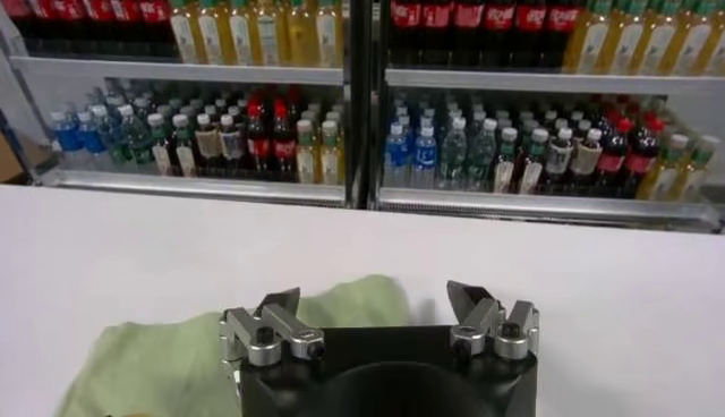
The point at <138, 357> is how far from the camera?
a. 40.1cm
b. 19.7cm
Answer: b
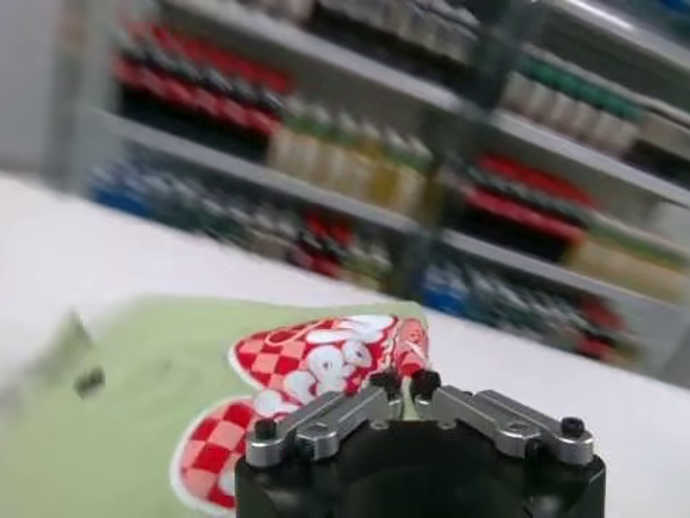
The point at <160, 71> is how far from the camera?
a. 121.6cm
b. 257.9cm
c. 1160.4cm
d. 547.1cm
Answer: a
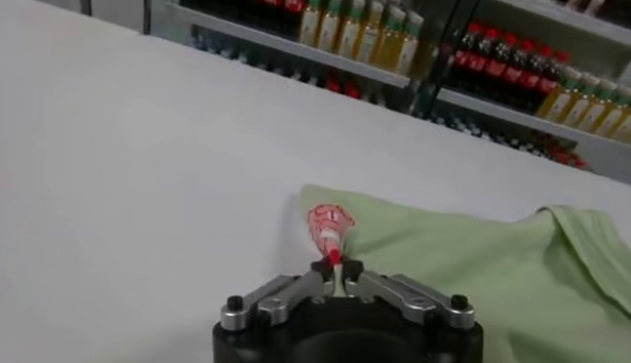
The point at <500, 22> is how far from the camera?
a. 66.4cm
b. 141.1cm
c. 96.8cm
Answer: b
